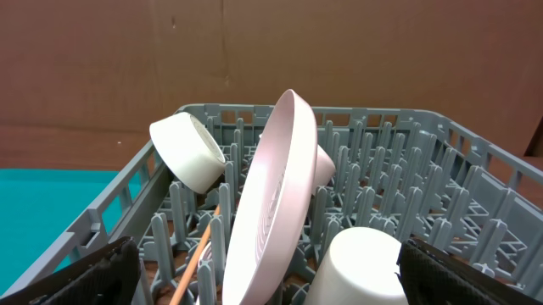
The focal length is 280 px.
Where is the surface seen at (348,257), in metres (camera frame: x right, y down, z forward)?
(0.052, 0.069, 0.178)

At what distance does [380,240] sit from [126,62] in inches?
23.57

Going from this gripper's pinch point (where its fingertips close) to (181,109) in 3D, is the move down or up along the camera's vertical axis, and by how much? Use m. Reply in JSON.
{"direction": "up", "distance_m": 0.110}

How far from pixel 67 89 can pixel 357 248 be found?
2.335ft

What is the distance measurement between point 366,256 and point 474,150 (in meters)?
0.342

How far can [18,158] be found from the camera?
1.739ft

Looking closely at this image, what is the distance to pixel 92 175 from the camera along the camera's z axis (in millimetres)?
452

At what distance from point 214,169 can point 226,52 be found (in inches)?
11.90

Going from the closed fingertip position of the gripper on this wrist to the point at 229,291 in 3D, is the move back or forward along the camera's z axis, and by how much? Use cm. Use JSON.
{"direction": "forward", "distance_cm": 13.7}

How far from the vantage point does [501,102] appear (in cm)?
55.5

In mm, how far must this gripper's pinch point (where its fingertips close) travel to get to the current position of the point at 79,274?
54

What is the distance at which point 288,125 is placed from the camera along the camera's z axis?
0.837 ft

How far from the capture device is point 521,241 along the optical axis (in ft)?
1.082

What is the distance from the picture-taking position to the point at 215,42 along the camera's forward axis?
0.548 m

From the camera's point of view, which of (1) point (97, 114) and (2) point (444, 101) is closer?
(2) point (444, 101)

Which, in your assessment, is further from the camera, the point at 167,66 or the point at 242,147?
the point at 167,66

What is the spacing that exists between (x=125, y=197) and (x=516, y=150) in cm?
75.7

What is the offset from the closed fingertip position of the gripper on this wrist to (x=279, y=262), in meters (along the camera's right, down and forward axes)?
(0.006, 0.022, 0.046)

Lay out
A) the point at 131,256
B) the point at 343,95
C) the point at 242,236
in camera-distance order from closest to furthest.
the point at 131,256 < the point at 242,236 < the point at 343,95

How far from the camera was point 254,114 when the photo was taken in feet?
1.725

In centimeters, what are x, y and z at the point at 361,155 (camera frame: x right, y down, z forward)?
(16.8, 0.7, 50.1)

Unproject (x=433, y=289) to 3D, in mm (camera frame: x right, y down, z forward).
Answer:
(46, 39, 77)

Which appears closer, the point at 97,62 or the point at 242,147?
the point at 242,147

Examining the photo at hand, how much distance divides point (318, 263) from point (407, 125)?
0.360 m

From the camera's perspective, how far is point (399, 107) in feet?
1.884

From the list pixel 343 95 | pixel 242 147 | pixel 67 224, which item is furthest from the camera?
pixel 343 95

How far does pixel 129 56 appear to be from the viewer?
574 mm
